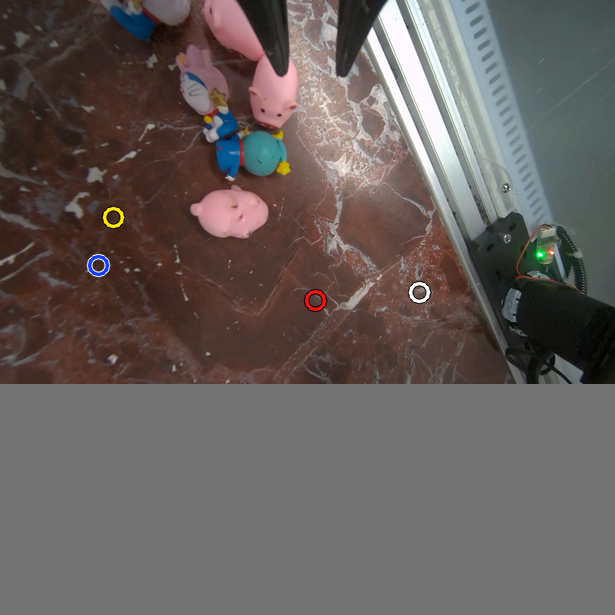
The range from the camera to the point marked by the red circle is 19.8 cm.
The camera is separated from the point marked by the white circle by 22.7 cm.
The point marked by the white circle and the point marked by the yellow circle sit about 27.4 cm from each other.
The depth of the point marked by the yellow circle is 15.1 cm.
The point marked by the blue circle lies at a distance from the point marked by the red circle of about 16.6 cm.
